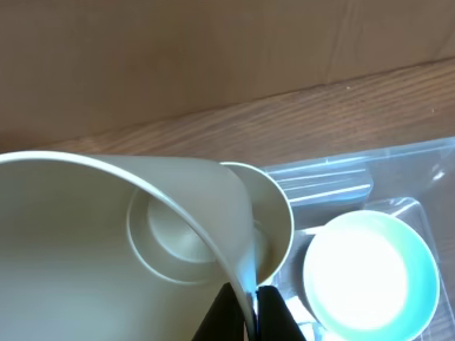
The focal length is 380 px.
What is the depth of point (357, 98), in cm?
48.3
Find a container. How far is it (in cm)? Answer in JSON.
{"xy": [434, 182], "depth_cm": 37.2}
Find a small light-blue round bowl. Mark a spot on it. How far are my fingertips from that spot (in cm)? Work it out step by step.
Where the fingertips would meet: at (249, 300), depth ≈ 9.5 cm
Small light-blue round bowl: at (368, 253), depth ≈ 37.8 cm
Forward = object depth - fingertip depth = 37.8 - 9.5 = 28.3 cm
Right of the fingertips ≈ 11.4 cm
Down from the fingertips ≈ 5.3 cm
Total distance = √(forward² + right² + down²) = √(28.3² + 11.4² + 5.3²) = 31.0 cm
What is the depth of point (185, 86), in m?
0.422
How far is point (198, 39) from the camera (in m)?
0.352
